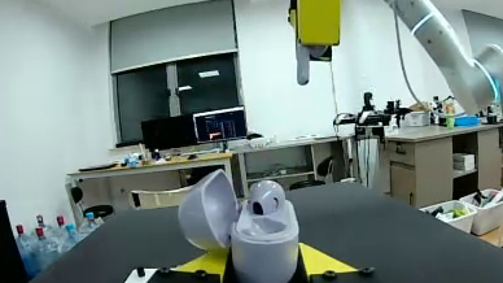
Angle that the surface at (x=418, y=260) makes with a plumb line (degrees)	90°
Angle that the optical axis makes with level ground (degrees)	3°
